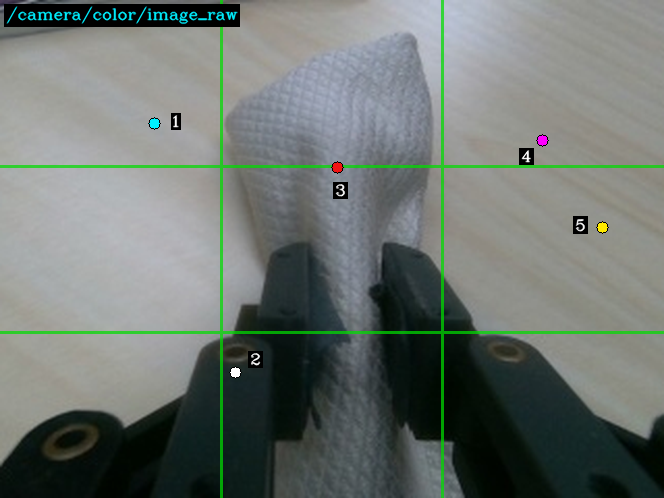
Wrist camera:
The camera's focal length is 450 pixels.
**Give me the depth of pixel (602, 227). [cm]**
15.5 centimetres

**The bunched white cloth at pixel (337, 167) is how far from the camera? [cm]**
9.8 centimetres

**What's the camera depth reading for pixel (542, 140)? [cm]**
16.6 centimetres

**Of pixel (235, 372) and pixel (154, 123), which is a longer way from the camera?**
pixel (154, 123)

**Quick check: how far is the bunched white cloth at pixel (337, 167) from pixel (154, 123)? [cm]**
6.7 centimetres

